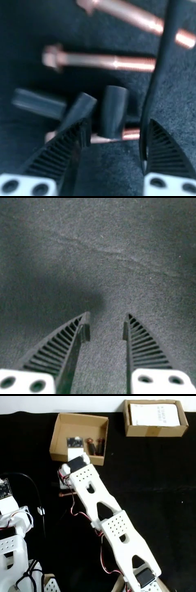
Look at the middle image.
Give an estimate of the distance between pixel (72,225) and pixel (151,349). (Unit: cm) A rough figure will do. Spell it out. thirteen centimetres
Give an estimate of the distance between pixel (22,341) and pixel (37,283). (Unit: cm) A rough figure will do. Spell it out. five centimetres
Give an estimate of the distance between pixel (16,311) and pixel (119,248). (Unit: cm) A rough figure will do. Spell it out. ten centimetres
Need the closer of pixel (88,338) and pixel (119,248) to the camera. pixel (88,338)
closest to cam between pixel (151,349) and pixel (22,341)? pixel (151,349)
